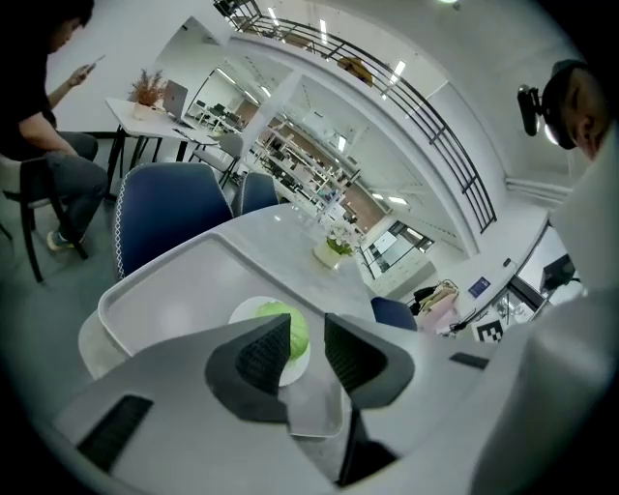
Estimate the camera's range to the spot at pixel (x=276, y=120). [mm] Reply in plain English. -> The spot at pixel (x=276, y=120) has a depth from the camera of 2542 mm.
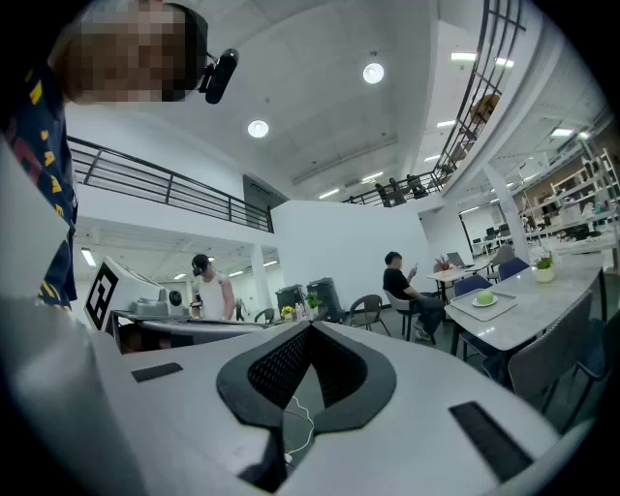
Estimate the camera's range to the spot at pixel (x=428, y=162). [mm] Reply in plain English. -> The spot at pixel (x=428, y=162) has a depth from the camera of 4307 mm.
